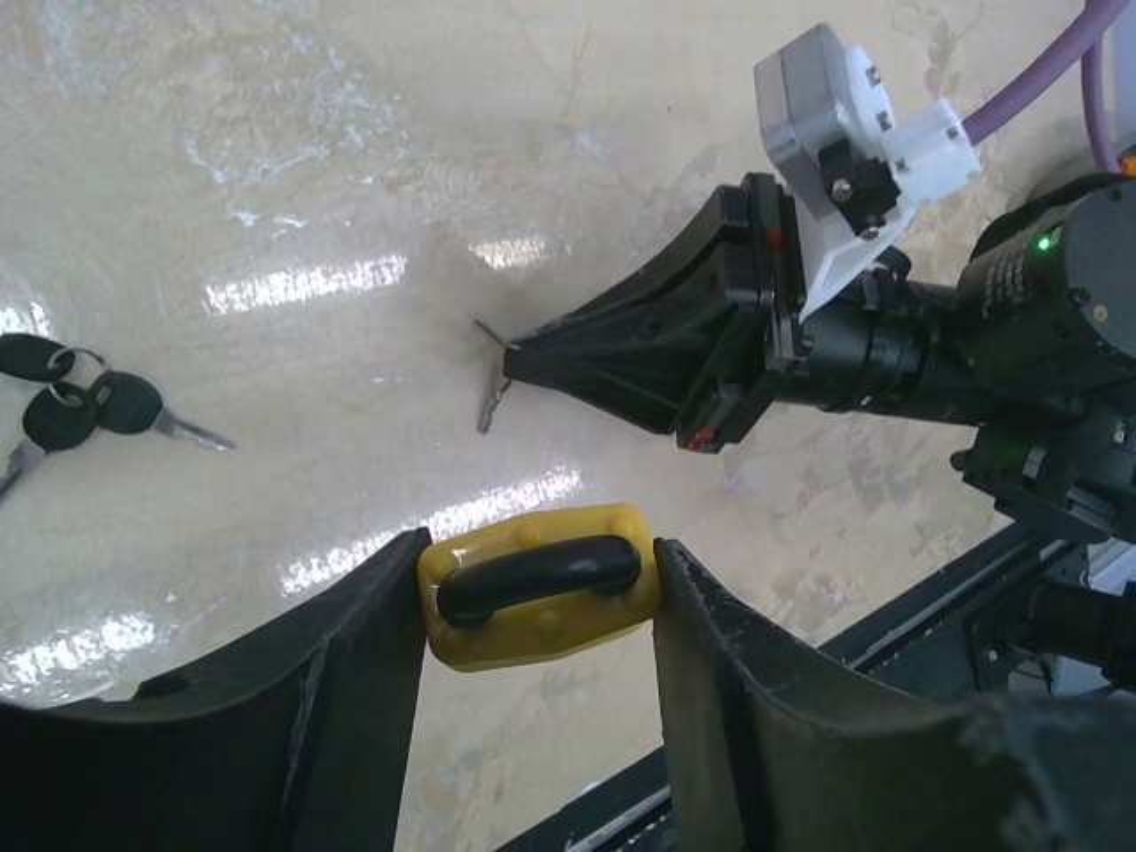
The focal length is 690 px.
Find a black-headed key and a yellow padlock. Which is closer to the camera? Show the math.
Black-headed key: at (132, 409), depth ~ 25.8 cm
Yellow padlock: at (526, 554), depth ~ 11.8 cm
Compare the depths: 11.8 < 25.8
Answer: yellow padlock
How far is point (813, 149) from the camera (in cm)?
19.2
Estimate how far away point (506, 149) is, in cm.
33.6
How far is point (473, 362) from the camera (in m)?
0.335
